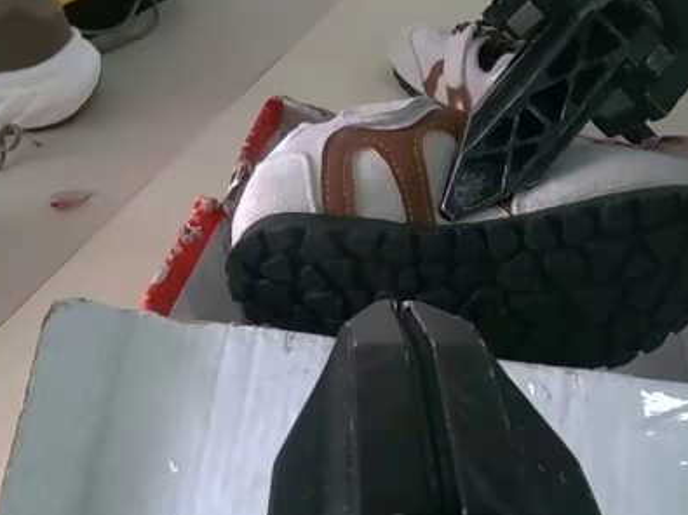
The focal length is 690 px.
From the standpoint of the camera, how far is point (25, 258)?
323 millimetres

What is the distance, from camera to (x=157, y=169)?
38.4 centimetres

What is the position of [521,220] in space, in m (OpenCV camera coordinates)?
(0.053, -0.011, 0.206)

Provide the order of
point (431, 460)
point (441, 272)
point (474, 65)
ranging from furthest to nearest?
point (474, 65)
point (441, 272)
point (431, 460)

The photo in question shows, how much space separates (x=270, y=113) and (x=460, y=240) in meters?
0.154

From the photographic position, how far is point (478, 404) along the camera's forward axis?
0.224ft

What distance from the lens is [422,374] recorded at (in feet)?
0.236

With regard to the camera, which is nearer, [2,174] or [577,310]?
[577,310]

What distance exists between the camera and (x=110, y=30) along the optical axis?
0.503 meters

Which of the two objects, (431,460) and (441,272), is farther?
(441,272)

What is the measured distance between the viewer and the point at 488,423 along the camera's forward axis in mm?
66

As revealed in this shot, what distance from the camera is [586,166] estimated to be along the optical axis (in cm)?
21.5

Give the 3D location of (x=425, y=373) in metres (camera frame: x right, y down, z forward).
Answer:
(0.009, 0.012, 0.072)

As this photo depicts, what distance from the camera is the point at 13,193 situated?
364 mm

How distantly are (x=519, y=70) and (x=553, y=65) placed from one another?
1.0 cm

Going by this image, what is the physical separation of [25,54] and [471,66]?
266 millimetres

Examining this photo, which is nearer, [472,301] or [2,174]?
[472,301]

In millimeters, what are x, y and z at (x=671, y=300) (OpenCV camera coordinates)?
(105, 14, 218)

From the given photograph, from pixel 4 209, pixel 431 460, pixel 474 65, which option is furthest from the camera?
pixel 4 209

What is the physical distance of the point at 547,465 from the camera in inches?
2.51

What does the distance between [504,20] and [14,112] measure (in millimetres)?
295

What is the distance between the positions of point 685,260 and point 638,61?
6.3 centimetres

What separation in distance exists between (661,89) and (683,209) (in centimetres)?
4.4
